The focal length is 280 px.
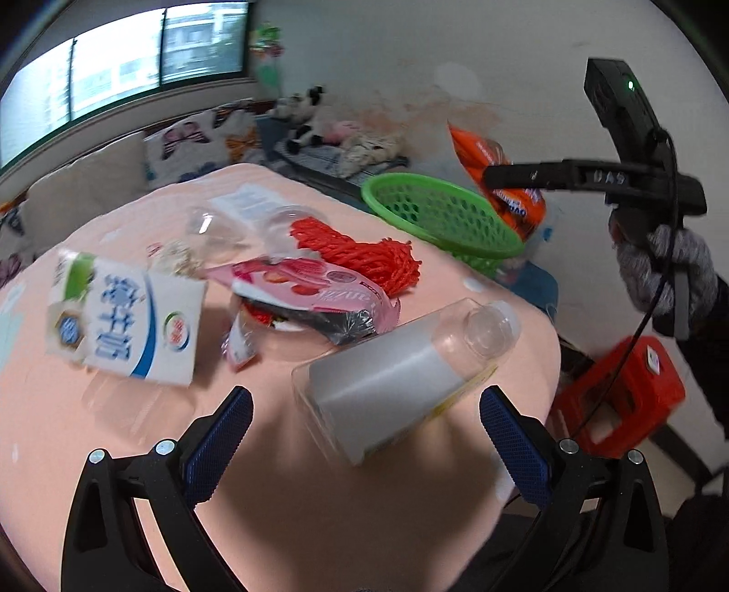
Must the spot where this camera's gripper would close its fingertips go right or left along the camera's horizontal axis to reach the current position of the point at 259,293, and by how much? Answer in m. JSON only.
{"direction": "left", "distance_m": 0.060}

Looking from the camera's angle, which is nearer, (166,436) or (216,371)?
(166,436)

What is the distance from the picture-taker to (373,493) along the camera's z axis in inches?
5.05

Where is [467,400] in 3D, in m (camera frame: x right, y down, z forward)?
(0.072, 0.062, 0.177)

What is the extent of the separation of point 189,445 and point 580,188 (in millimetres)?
209

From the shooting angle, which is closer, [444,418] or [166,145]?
[444,418]

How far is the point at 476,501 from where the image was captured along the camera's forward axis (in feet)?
0.409

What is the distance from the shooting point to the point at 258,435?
0.476 ft

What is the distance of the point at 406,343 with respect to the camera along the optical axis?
8.23 inches

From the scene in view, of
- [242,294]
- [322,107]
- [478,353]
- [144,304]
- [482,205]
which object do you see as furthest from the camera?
[322,107]

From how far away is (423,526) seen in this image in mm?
115

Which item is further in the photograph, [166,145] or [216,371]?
[166,145]

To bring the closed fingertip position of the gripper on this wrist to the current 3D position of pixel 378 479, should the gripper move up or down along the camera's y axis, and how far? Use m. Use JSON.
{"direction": "down", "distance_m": 0.059}

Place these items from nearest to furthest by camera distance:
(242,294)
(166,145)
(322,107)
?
(242,294) < (166,145) < (322,107)

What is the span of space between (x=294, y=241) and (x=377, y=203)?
185 mm

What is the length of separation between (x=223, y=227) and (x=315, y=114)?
121.9 centimetres

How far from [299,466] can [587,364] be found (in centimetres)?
121.8

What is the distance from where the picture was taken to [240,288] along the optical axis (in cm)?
15.7

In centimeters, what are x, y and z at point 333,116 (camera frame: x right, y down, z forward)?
(-14.4, -93.6, 112.3)

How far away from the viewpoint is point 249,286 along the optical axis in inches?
6.20

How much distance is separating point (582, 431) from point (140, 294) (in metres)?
1.134

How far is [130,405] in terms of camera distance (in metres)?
0.138

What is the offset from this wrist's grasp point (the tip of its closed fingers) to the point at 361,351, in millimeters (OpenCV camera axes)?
(-1, -10, 34)

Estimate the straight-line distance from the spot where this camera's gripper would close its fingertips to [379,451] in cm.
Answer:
5.1

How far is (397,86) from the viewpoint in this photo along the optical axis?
0.916m

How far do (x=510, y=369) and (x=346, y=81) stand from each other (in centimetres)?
145.2

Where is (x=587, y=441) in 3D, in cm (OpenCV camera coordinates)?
(77.5, 45.4, 65.3)
